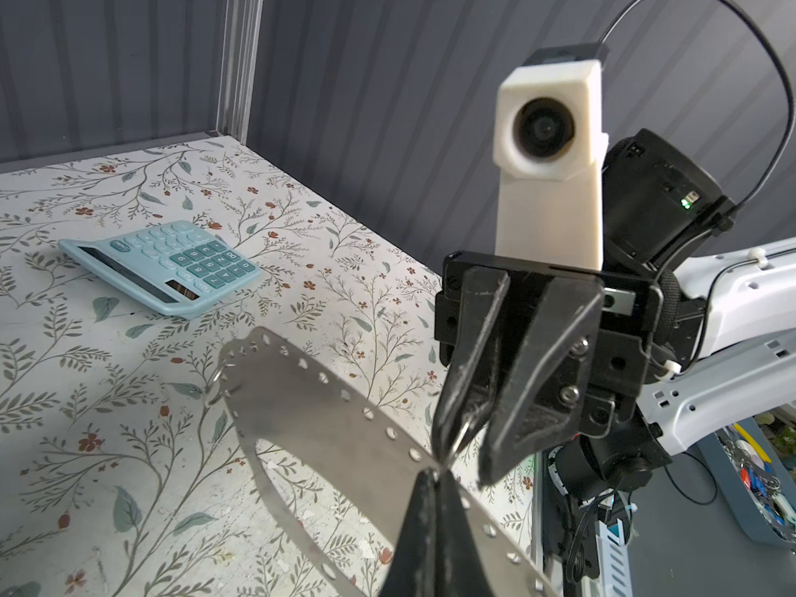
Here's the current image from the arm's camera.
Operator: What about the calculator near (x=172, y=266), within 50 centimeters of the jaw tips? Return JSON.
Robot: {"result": true}
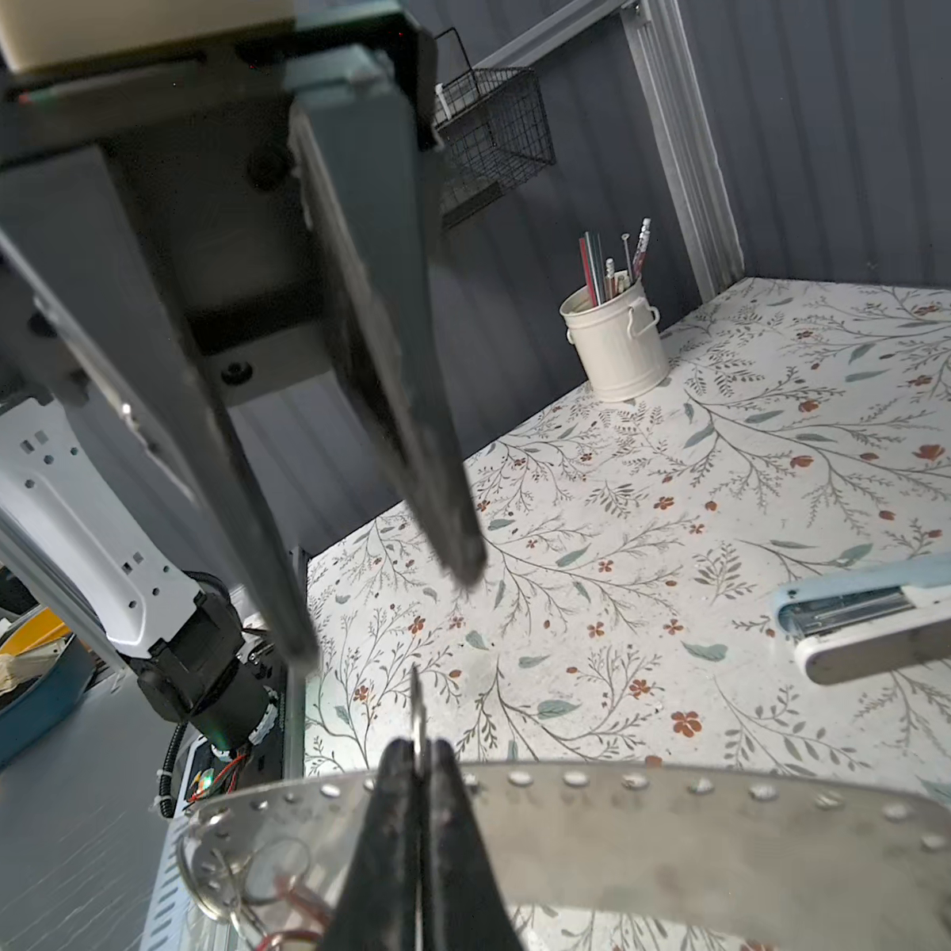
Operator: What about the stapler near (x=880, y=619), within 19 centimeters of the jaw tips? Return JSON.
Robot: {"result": false}
